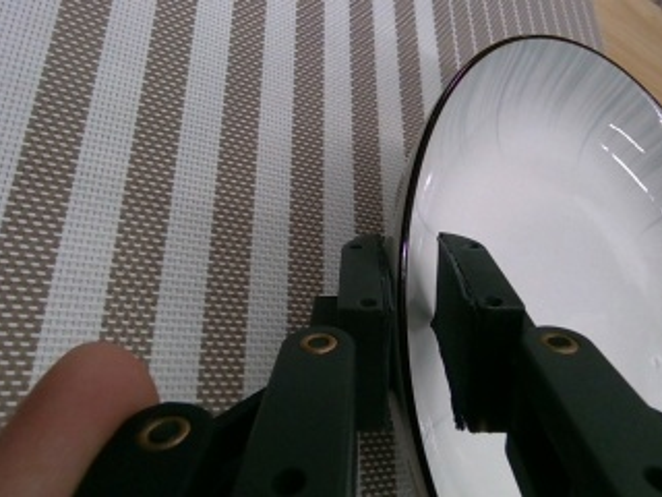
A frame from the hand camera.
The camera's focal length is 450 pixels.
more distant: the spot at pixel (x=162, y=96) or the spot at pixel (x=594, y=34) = spot at pixel (x=594, y=34)
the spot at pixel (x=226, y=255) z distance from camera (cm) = 12.7
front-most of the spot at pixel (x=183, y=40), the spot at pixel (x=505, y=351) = spot at pixel (x=505, y=351)
